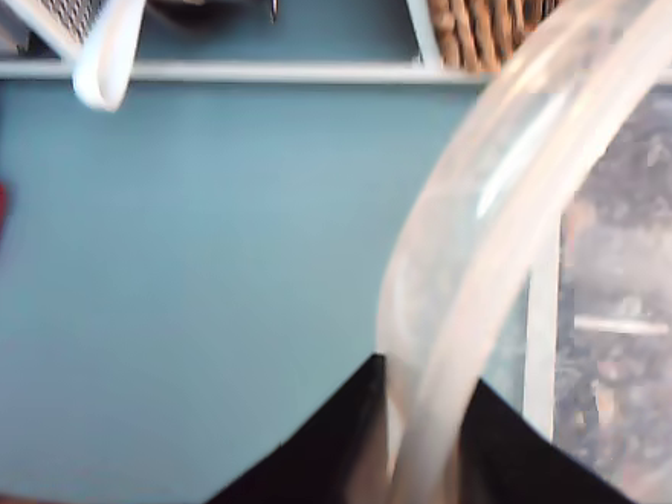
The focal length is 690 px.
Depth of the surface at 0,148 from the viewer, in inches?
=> Around 29.9in.
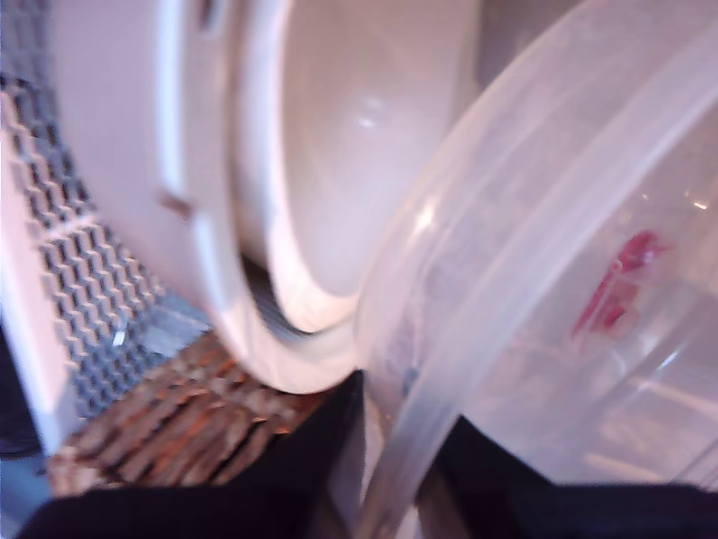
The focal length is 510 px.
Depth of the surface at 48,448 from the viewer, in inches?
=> Around 10.2in.
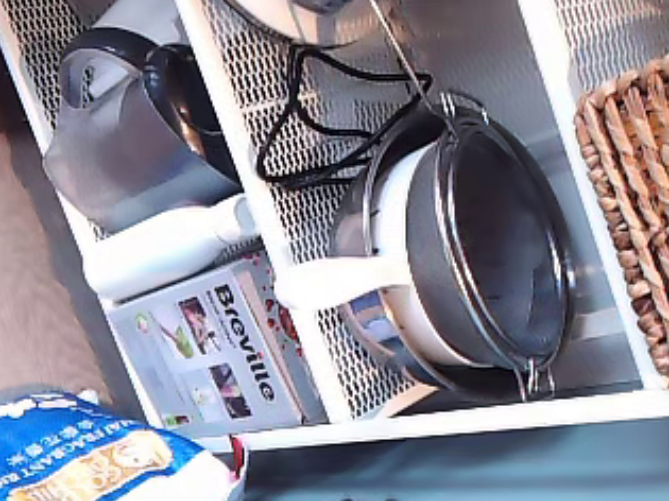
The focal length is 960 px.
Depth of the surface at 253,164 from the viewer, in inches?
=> Around 34.0in.
